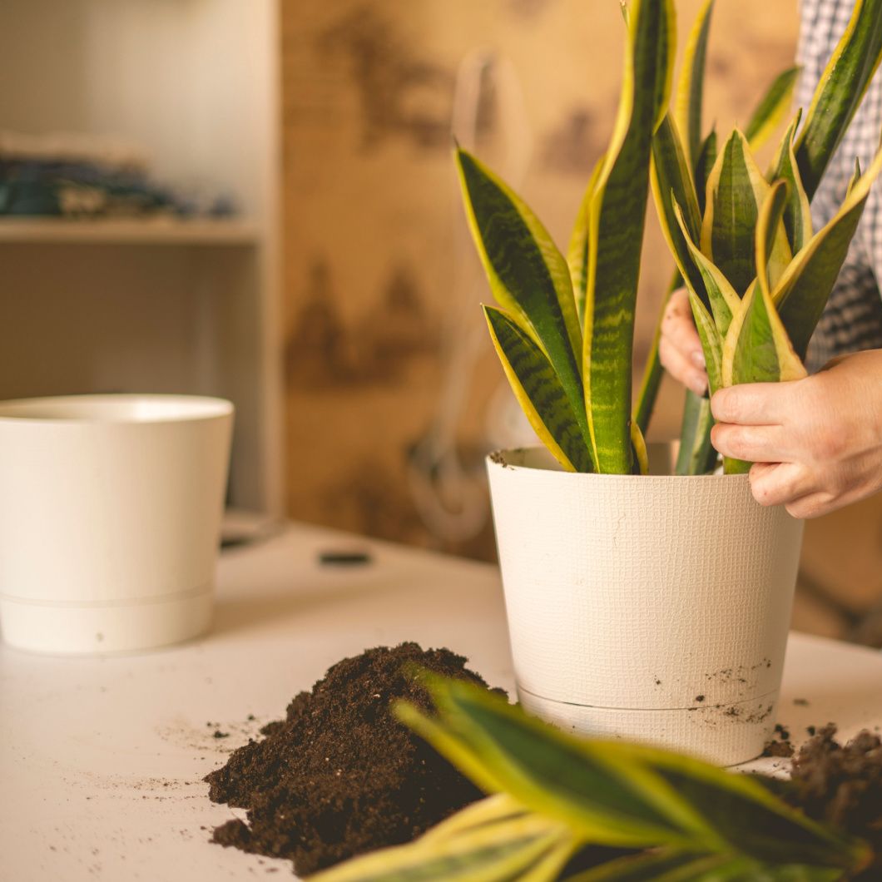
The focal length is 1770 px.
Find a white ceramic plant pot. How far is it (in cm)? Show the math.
Position in the image: (646, 601)
Edges: (489, 471), (771, 708)
Span in pixels = sqrt((771 - 489)^2 + (708 - 471)^2) = 368 px
True span ≈ 20.9 cm
Distance = focal length * true span / span in pixels = 1770 * 20.9 / 368 = 100.5 cm
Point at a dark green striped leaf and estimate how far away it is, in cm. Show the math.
Position in the image: (525, 270)
Edges: (463, 151), (586, 430)
Span in pixels = sqrt((586 - 463)^2 + (430 - 151)^2) = 305 px
True span ≈ 17.4 cm
Distance = focal length * true span / span in pixels = 1770 * 17.4 / 305 = 101.0 cm
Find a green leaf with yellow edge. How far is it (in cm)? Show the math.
Position in the image: (558, 773)
Edges: (423, 680), (696, 839)
Span in pixels = sqrt((696 - 423)^2 + (839 - 680)^2) = 316 px
True span ≈ 13.3 cm
Distance = focal length * true span / span in pixels = 1770 * 13.3 / 316 = 74.5 cm
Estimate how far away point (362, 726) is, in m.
0.96
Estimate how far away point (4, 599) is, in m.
1.24
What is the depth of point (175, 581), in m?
1.25
